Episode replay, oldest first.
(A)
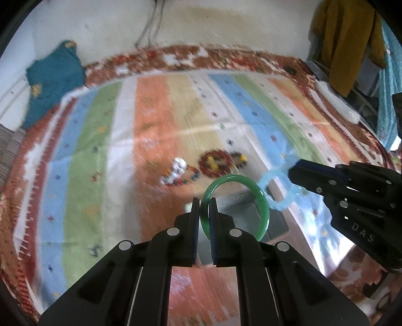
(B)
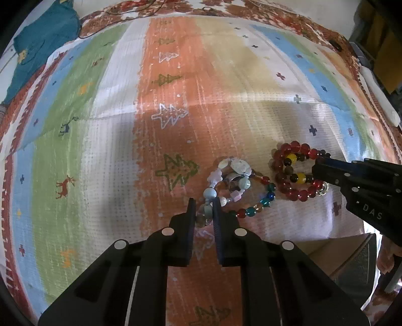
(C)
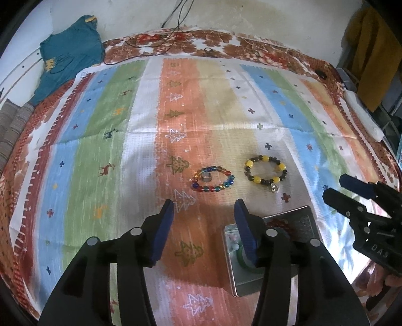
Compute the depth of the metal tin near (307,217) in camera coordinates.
approx. 182 millimeters

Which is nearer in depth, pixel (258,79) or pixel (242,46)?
pixel (258,79)

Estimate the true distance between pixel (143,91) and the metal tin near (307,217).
approx. 460 millimeters

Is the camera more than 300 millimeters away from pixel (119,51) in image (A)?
yes

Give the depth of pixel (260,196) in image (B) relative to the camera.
approx. 145 millimeters

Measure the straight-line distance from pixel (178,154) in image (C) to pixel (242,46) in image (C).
approx. 734 millimeters

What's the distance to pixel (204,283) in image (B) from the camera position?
approx. 105 millimeters

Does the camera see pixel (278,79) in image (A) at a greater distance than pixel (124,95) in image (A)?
yes

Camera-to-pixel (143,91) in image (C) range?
approx. 363 millimeters

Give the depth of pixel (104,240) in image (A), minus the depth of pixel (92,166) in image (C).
-34 millimeters

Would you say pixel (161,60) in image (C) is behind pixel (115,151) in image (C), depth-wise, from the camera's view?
yes

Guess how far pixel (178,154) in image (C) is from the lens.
approx. 281 millimeters

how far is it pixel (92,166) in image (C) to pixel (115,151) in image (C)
approx. 55 millimeters

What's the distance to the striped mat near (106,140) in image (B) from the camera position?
approx. 144 millimeters

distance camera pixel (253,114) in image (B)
approx. 177 millimeters

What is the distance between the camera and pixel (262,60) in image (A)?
approx. 775 millimeters

